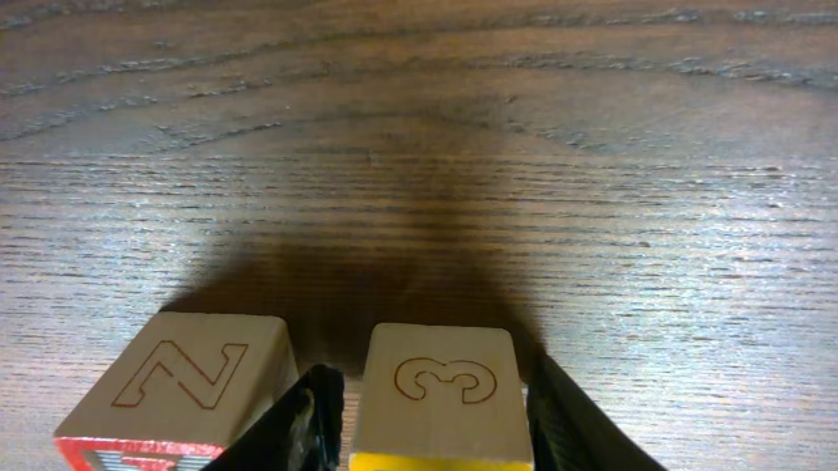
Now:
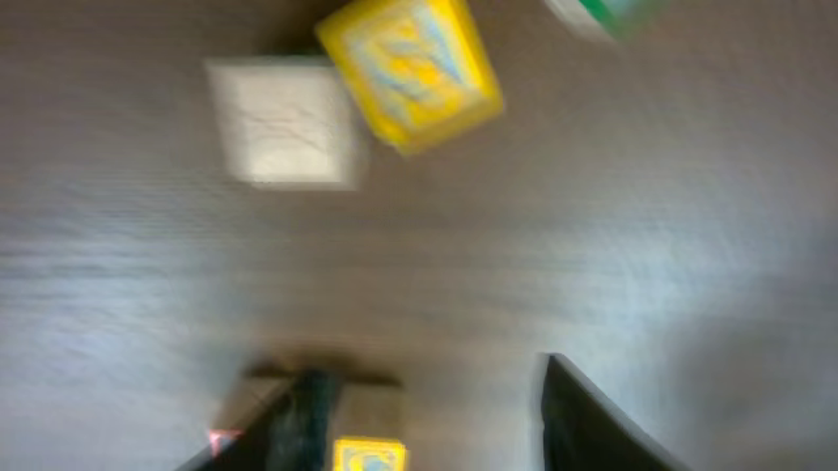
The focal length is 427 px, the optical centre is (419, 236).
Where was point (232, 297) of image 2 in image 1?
[135, 131]
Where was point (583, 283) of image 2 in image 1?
out of view
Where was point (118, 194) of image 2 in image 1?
out of view
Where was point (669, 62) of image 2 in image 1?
out of view
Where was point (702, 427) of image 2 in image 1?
out of view
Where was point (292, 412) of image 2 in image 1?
on the gripper
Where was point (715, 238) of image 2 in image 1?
out of view
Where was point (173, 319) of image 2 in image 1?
[24, 197]
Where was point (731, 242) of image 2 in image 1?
out of view
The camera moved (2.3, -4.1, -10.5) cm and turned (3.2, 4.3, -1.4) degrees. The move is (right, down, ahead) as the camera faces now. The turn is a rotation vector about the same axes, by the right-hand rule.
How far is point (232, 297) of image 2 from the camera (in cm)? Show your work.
Same point in image 1: (135, 131)
Lens distortion: small
Without the rotation = (135, 131) rotated by (-3.2, -4.3, 1.4) degrees = (93, 143)
Disparity in y = 143 - 297 = -154 px
Pixels from centre = 143 - 236 = -93 px
Depth = (focal length * move down - pixels from centre * move ahead) / disparity = (427 * (-4.1) - (-93) * (-10.5)) / (-154) = (-1750.7 - 976.5) / (-154) = -2727.2 / (-154) = 17.7 cm
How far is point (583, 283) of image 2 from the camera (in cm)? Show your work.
Same point in image 1: out of view, so can't triangulate
Depth by eye ≈ 17.0 cm
